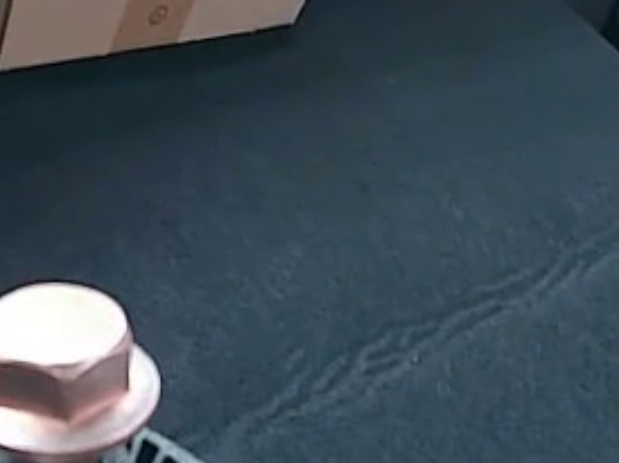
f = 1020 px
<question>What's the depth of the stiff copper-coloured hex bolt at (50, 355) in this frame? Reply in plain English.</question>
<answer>The stiff copper-coloured hex bolt at (50, 355) lies at roughly 0.108 m from the camera.</answer>
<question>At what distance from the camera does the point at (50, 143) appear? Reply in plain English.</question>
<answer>Seen from the camera, the point at (50, 143) lies at a depth of 0.450 m.</answer>
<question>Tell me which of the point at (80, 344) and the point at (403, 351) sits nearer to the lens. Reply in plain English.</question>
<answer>Comparing the point at (80, 344) with the point at (403, 351), the nearer to the camera is the point at (80, 344).</answer>
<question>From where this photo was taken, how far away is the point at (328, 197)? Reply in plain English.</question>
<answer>From where the picture was taken, the point at (328, 197) is about 0.526 m away.</answer>
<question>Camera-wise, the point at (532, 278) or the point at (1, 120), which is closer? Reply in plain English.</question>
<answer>Of the point at (532, 278) and the point at (1, 120), the shallower in depth is the point at (1, 120).</answer>
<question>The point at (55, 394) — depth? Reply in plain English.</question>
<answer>In this image, the depth of the point at (55, 394) is roughly 0.109 m.</answer>
